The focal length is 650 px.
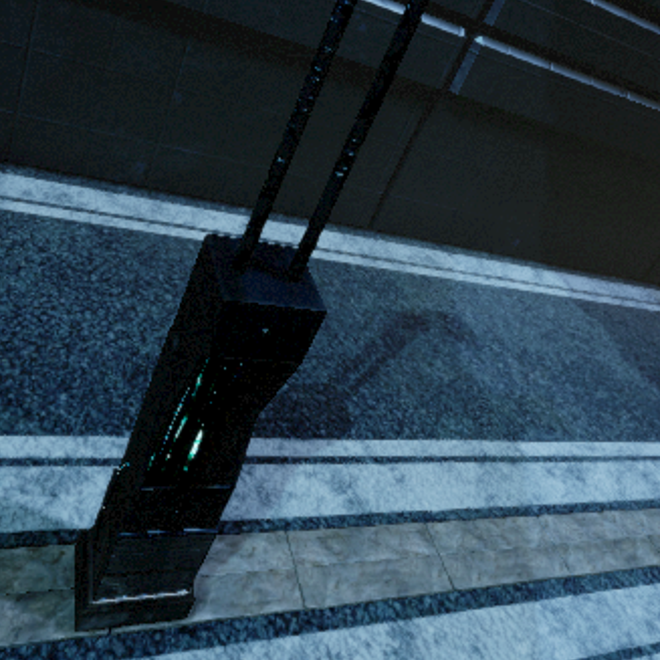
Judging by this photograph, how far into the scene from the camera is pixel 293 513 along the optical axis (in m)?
5.22

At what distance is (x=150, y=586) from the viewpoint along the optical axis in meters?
3.96

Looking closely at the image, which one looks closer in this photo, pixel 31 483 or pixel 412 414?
pixel 31 483

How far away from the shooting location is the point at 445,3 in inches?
271

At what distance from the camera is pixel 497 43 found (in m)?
7.52

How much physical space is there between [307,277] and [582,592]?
433cm

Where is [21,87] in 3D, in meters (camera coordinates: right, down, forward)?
(-3.23, -2.55, 6.44)

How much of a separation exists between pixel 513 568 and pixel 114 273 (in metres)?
4.45

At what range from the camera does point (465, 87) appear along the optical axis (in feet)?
25.4

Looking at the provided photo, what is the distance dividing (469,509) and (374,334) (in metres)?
2.18

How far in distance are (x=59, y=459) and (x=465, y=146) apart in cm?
644

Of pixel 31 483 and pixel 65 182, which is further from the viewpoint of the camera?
pixel 65 182

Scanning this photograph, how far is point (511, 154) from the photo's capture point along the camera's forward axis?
900 centimetres

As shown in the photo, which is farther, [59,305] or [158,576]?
[59,305]

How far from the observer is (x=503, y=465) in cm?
657

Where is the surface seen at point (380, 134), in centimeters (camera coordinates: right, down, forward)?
(66, -259, 812)

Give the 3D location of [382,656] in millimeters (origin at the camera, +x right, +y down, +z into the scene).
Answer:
(347, 2079, 4647)

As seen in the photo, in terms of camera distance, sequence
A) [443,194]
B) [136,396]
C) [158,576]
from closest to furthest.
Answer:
[158,576], [136,396], [443,194]

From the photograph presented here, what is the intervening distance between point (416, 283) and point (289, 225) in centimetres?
187

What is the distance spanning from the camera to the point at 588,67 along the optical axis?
8148 mm

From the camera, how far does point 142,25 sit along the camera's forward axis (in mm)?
6335

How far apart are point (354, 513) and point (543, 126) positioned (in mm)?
6013

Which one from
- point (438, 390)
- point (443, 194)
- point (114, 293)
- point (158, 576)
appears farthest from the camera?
point (443, 194)
